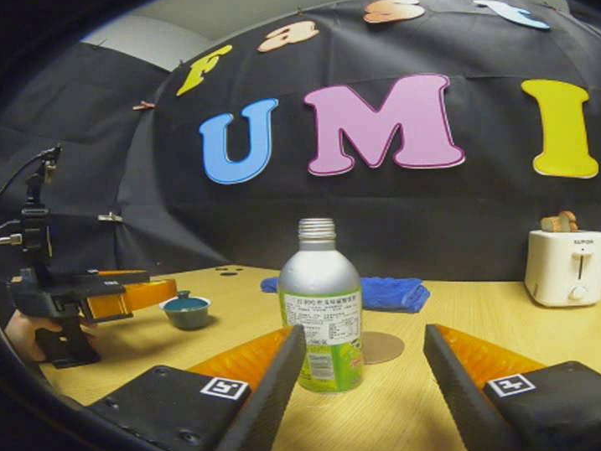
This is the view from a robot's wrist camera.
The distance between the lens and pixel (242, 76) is 74 cm.
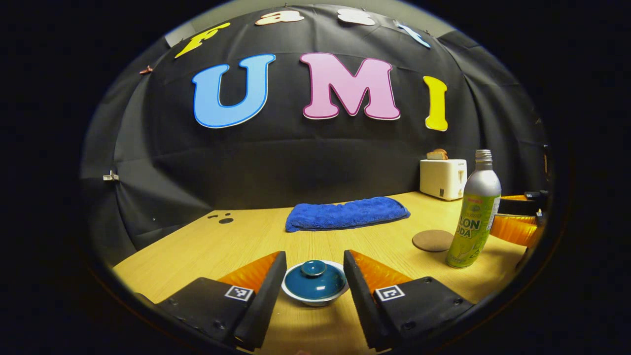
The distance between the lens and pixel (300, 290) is 11 cm.
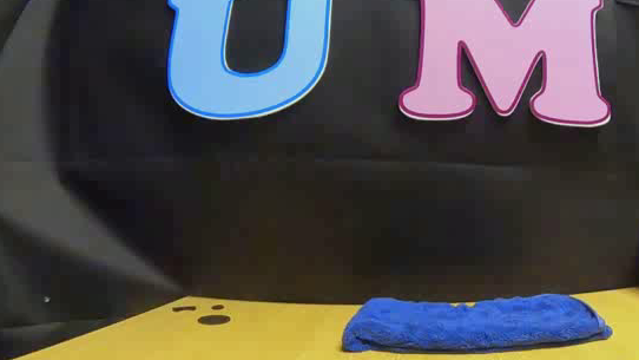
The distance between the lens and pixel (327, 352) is 40 cm.
